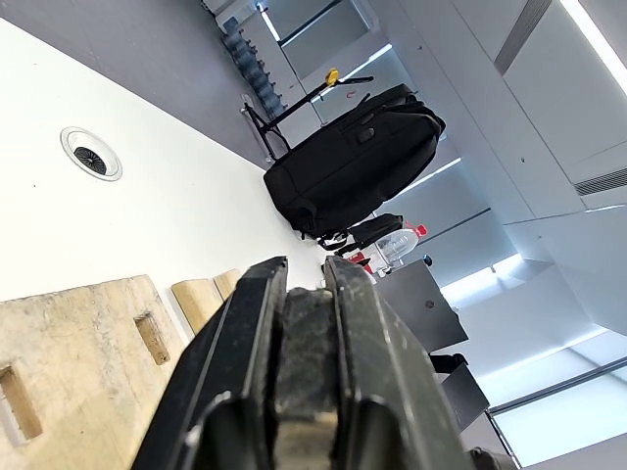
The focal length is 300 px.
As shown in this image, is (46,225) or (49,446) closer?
(49,446)

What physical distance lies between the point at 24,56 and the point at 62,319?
26.8cm

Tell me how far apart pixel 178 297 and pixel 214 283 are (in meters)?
0.066

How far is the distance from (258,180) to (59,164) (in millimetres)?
511

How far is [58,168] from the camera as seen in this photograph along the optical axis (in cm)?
24.6

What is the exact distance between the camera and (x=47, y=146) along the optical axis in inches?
9.72

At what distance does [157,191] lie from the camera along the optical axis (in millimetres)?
352

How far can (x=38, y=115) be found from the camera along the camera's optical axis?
0.826 feet

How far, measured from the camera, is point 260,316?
6.4cm

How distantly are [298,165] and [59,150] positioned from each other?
0.577 metres

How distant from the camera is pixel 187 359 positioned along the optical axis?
6.0cm

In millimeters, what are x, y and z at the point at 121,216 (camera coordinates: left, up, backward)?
(184, 33, -284)

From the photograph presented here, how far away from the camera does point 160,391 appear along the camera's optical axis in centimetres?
20.3

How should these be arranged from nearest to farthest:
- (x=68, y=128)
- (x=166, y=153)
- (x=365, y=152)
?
(x=68, y=128)
(x=166, y=153)
(x=365, y=152)

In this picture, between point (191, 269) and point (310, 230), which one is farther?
point (310, 230)

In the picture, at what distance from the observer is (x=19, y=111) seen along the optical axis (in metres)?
0.236

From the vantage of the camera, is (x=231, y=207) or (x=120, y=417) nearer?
(x=120, y=417)

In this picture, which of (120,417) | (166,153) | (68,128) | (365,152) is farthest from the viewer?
(365,152)

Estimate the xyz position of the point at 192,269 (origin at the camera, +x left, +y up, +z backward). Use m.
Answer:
(0.140, -0.021, -0.339)

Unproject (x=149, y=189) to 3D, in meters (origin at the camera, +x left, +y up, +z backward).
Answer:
(0.189, 0.071, -0.339)

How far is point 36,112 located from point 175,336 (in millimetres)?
227

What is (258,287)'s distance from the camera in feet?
0.234

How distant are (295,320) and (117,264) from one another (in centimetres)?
24.4
